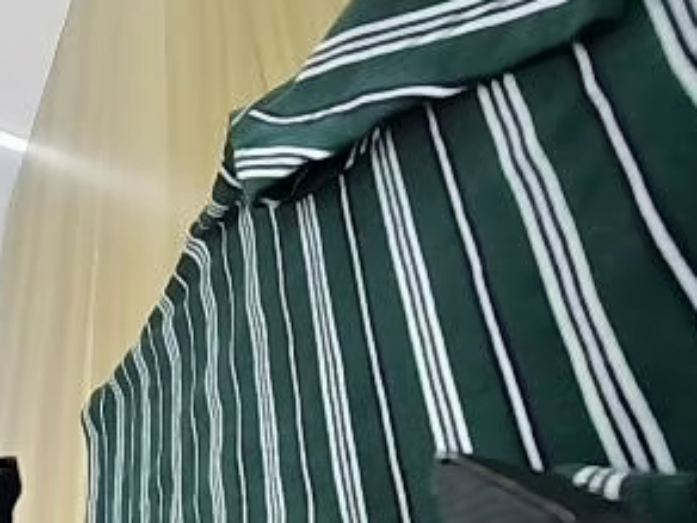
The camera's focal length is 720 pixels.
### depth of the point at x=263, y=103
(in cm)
25

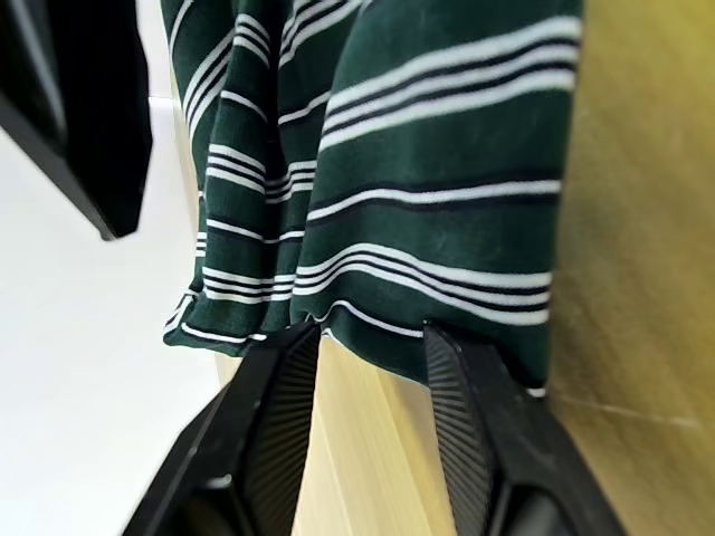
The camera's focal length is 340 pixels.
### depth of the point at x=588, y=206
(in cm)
7

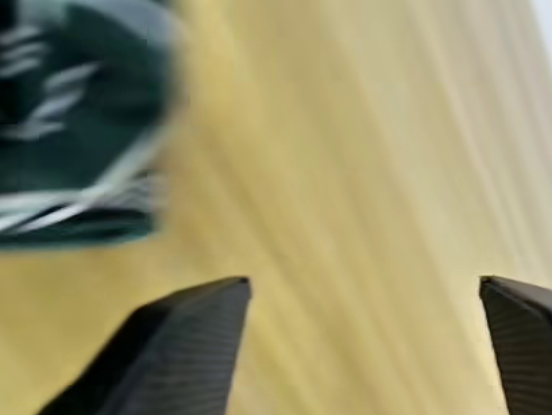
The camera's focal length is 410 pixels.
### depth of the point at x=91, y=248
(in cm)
13

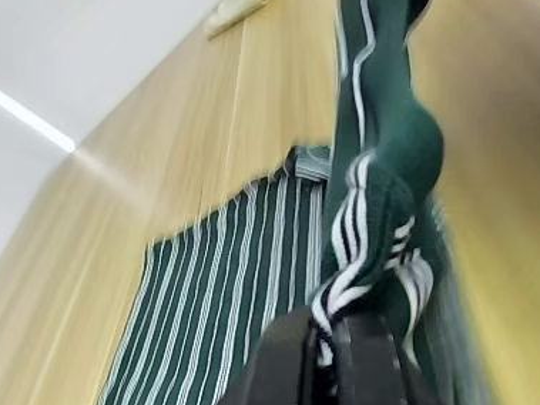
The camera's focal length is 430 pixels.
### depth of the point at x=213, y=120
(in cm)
55

